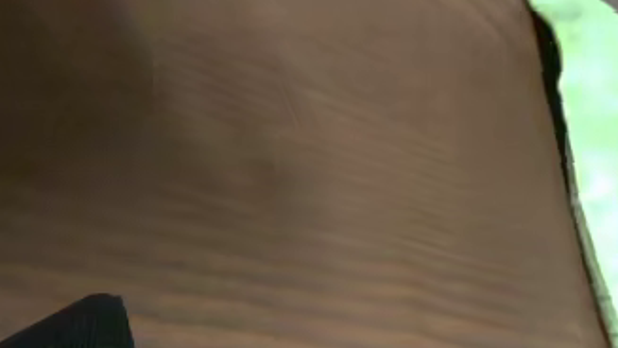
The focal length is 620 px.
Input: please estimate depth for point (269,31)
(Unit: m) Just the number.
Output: 0.241
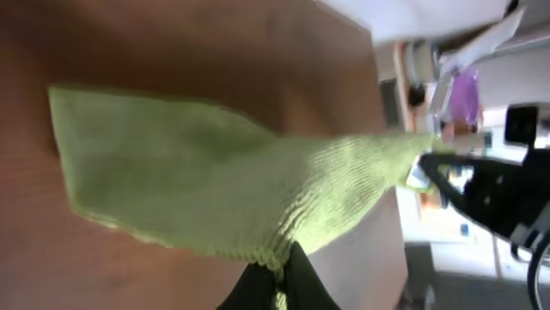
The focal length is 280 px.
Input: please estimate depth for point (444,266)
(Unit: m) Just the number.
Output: 3.294
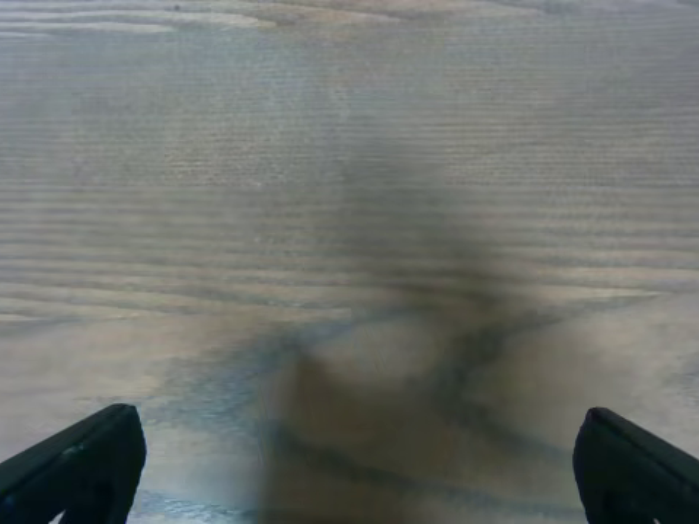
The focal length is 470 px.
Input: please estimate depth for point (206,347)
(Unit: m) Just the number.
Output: 0.196
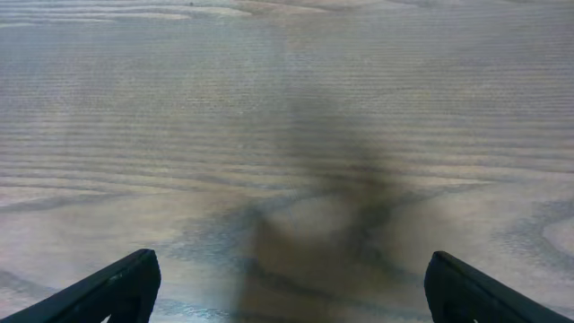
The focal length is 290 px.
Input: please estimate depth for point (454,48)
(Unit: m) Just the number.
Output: 0.250
